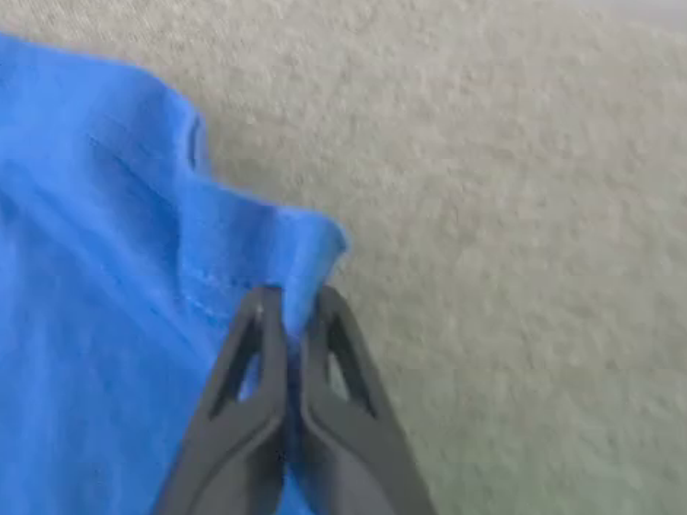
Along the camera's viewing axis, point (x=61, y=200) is 128 mm out.
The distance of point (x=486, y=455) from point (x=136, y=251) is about 71 mm.
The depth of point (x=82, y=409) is 117 mm.
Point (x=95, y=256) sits 127 mm from the camera.
